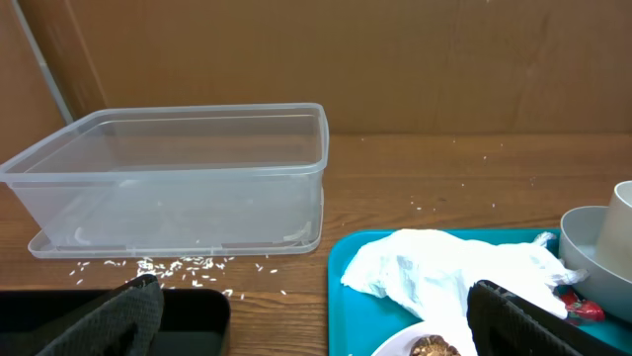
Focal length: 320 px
Prompt: How do the point at (26, 49) and the point at (584, 278) compare, which is closer to the camera?
Response: the point at (584, 278)

Prompt: Find how much deeper the point at (599, 131) is than the point at (131, 196) in this image. (Unit: cm)
Response: ~27.9 centimeters

Prompt: how far away is the point at (399, 133) from the camera in this shot
(Unit: cm)
Response: ~61.0 centimeters

Prompt: How far away does the point at (505, 267) sit from the point where this was shot, in cm?
Response: ~25.0 centimeters

Prompt: Is the point at (565, 232) more than 20 centimeters from where the picture was taken? Answer yes or no.
Response: yes

